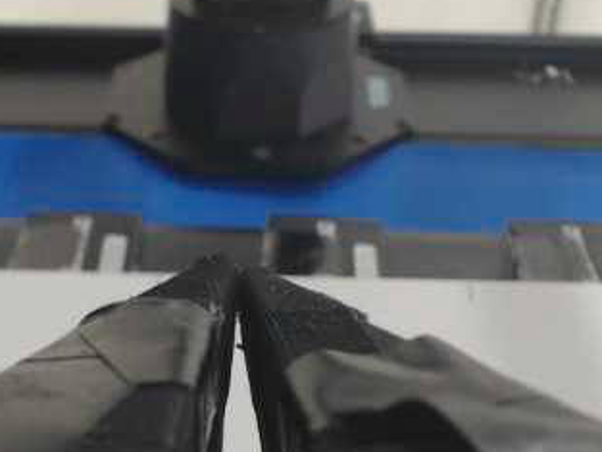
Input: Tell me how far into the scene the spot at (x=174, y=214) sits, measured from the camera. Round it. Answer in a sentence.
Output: Along the camera's viewing axis, the spot at (x=174, y=214) is 61 cm out.
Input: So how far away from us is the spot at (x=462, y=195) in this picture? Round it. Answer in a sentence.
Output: The spot at (x=462, y=195) has a depth from the camera of 65 cm.
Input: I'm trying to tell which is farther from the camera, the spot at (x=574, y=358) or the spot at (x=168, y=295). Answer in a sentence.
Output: Looking at the spot at (x=574, y=358) and the spot at (x=168, y=295), the one further back is the spot at (x=574, y=358).
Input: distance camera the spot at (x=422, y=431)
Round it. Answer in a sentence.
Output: In this image, the depth of the spot at (x=422, y=431) is roughly 6 cm.
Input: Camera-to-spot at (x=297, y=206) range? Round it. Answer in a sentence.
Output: The spot at (x=297, y=206) appears at a camera distance of 62 cm.
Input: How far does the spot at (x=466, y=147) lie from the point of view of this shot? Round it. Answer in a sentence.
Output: The camera sees the spot at (x=466, y=147) at a depth of 69 cm.
